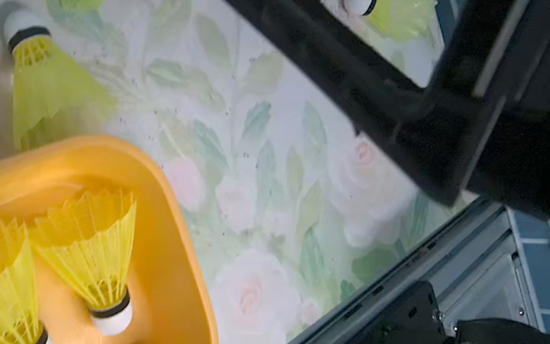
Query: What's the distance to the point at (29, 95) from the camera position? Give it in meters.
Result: Around 0.238 m
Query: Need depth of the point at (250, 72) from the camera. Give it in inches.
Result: Around 15.8 in
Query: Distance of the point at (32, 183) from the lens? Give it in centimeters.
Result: Around 24.4 cm
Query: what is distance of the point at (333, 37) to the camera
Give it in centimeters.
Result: Around 11.3 cm
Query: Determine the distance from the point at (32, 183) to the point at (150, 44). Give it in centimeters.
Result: Around 13.6 cm
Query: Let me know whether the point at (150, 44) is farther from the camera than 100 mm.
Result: Yes
